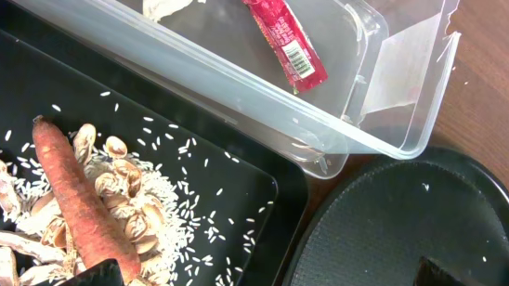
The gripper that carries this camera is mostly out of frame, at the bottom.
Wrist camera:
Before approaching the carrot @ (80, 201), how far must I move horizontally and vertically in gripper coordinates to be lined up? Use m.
left by 0.123 m / down by 0.032 m

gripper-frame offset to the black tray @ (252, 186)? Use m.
left by 0.016 m / down by 0.059 m / forward by 0.160 m

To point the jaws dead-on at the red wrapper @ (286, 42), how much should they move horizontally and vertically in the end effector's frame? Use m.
right by 0.014 m / up by 0.055 m

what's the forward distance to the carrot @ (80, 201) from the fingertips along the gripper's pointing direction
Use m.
approximately 0.094 m

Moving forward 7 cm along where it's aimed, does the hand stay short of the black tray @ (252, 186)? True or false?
true

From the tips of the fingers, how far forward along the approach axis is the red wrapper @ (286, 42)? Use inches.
approximately 8.6 in

